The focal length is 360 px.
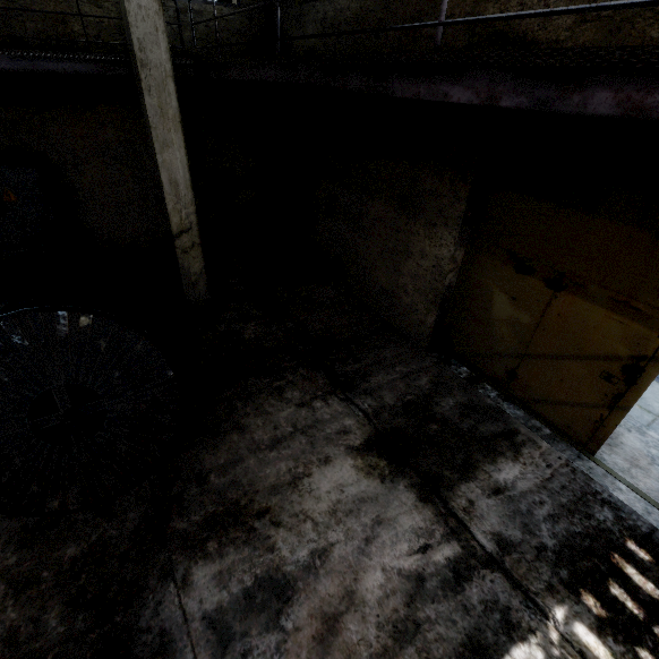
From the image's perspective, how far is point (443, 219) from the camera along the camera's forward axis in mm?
5529

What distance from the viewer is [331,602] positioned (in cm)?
327

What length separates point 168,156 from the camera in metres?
5.70

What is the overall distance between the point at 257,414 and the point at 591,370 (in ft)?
14.3

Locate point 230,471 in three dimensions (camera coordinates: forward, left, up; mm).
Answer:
(4318, 1217, -1735)

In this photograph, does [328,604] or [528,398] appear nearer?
[328,604]

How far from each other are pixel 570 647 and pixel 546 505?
137 cm

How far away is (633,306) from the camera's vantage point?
13.3 feet

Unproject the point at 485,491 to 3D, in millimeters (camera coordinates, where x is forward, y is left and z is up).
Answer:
(4321, -1844, -1940)

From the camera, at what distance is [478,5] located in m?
4.35

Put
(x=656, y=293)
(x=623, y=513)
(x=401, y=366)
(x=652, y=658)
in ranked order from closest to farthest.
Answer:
1. (x=652, y=658)
2. (x=656, y=293)
3. (x=623, y=513)
4. (x=401, y=366)

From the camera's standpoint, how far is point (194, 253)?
668cm

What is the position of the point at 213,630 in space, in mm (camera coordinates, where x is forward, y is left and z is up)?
(3038, 1019, -2626)

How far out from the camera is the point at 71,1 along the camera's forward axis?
20.9 ft

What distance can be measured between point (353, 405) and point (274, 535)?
6.99 feet

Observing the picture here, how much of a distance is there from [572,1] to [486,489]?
508 centimetres

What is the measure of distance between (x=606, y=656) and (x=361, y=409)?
3336 millimetres

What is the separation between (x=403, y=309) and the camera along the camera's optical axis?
683 centimetres

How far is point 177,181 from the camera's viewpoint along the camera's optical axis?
19.5ft

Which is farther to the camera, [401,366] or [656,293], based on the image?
[401,366]

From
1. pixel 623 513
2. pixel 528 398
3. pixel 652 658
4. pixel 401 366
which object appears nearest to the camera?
pixel 652 658

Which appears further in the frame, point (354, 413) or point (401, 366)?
point (401, 366)

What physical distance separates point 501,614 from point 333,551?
161 cm
